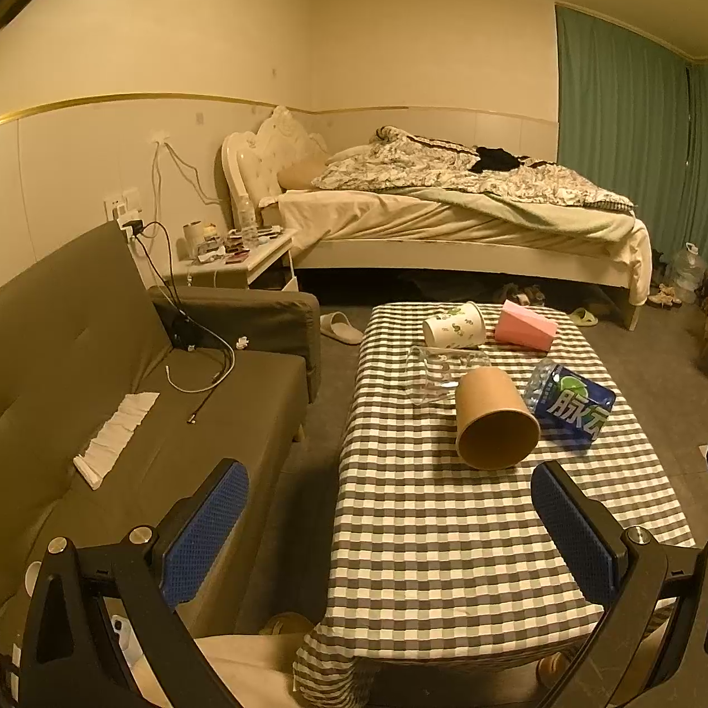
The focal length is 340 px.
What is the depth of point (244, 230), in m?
1.150
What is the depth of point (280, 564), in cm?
71.9
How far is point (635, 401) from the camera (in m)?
1.141
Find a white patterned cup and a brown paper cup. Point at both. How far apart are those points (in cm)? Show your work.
White patterned cup: pixel (462, 326), depth ≈ 49.4 cm
Brown paper cup: pixel (499, 432), depth ≈ 37.3 cm
Difference across the image ≈ 13.4 cm
Depth difference = 49.4 - 37.3 = 12.1 cm
Straight-line distance = sqrt(difference across the image^2 + depth difference^2) = sqrt(13.4^2 + 12.1^2) = 18.1 cm
